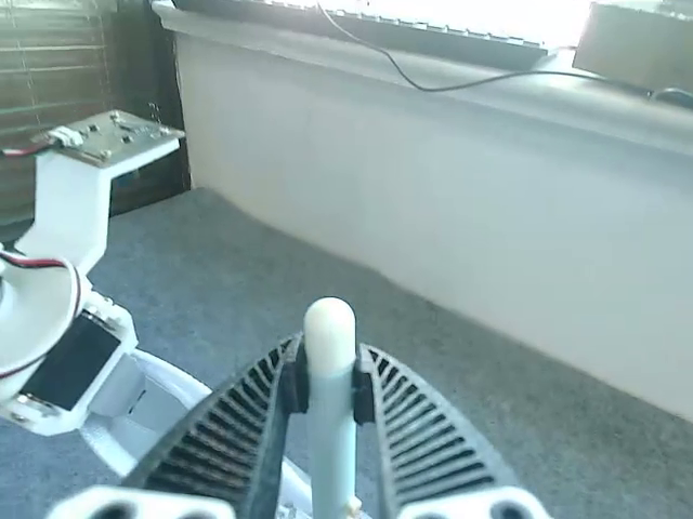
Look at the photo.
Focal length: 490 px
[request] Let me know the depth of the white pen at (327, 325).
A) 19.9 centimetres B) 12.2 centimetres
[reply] B)
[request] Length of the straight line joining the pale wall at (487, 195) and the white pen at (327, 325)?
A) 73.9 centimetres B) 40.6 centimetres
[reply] B)
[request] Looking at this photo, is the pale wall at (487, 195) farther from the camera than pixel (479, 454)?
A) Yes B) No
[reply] A)
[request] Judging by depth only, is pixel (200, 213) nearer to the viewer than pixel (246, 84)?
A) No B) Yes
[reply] A)
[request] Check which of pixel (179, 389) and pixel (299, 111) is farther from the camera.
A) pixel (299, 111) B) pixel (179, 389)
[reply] A)
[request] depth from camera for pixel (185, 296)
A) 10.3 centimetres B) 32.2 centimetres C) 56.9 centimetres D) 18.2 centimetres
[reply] C)
